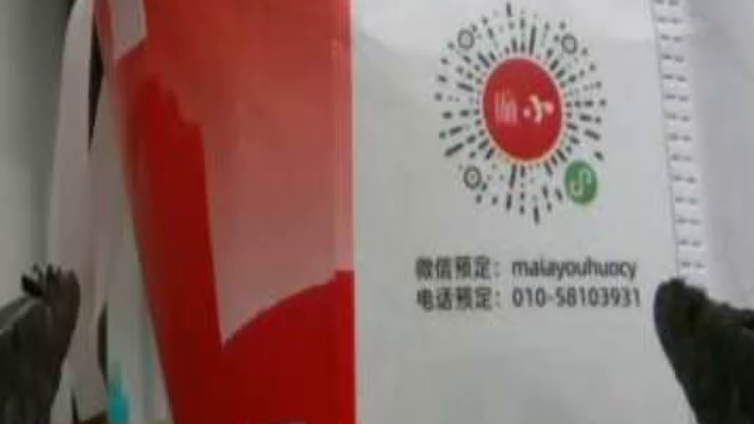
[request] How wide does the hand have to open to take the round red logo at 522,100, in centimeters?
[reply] about 2 cm
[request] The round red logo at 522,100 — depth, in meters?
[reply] about 0.19 m
